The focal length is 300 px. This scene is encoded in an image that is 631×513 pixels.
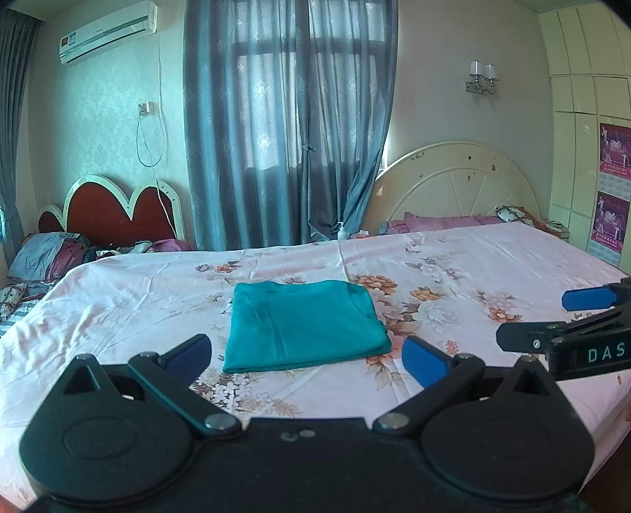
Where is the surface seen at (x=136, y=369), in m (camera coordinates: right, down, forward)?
(-0.056, 0.033, 0.080)

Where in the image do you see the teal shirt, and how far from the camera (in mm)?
(303, 325), 483 mm

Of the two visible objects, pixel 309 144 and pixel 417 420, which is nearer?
pixel 417 420

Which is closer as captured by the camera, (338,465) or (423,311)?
(338,465)

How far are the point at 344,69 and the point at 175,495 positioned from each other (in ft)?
6.76

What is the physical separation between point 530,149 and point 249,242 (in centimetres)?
252.5

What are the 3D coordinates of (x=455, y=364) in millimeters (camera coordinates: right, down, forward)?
(53, 35, 92)

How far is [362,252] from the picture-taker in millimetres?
833

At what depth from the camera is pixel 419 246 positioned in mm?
856

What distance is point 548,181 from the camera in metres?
2.03

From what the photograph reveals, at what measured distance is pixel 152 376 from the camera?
78 millimetres

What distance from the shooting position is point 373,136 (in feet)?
5.78

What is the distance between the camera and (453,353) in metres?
0.42

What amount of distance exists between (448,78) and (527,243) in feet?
5.17

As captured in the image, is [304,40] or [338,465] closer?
[338,465]

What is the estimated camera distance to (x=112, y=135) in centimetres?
157.7

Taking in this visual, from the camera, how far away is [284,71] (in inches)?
59.94

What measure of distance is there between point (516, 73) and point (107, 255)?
331.0cm

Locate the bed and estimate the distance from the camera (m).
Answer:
(492, 260), 0.737 m
